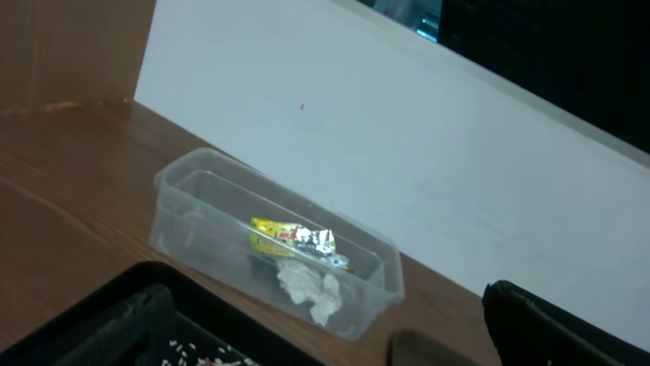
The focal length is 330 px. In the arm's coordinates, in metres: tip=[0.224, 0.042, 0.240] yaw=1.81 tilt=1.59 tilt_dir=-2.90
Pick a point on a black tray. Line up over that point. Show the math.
Black tray: at (213, 325)
Where the gripper would land: below the picture
Gap right in the picture ≈ -0.010 m
Gap up in the picture ≈ 0.173 m
Picture right, in the arm's axes = (cos(yaw), sin(yaw)) = (cos(1.81), sin(1.81)) = (-0.237, 0.972)
Picture up, in the arm's axes = (-sin(yaw), cos(yaw)) = (-0.972, -0.237)
Move = gap right · picture right + gap up · picture up = -0.010 · (-0.237, 0.972) + 0.173 · (-0.972, -0.237) = (-0.166, -0.051) m
Target = tip + move = (0.224, 0.042) + (-0.166, -0.051) = (0.058, -0.009) m
Length of the move = √((-0.166)² + (-0.051)²) = 0.174 m
Lined up to begin with (within 0.02 m)? 0.174 ≥ 0.02, so no
